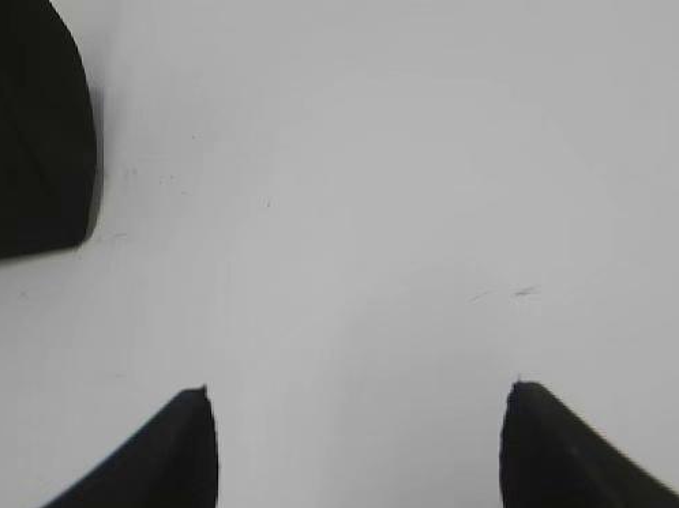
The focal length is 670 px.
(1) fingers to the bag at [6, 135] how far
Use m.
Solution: approx. 0.306 m
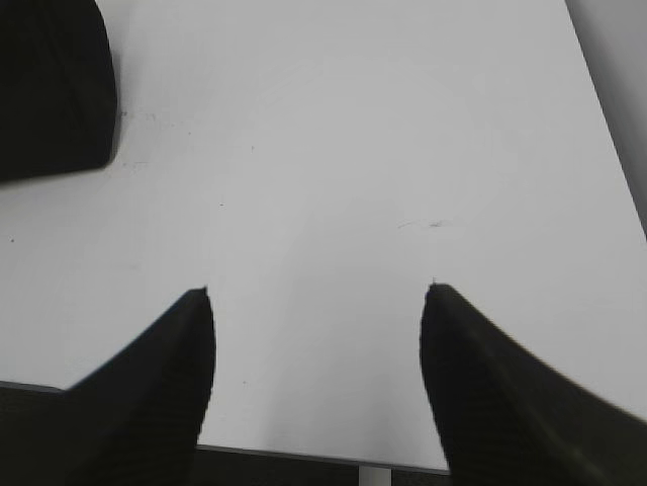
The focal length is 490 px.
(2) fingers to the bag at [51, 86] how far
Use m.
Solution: approx. 0.308 m
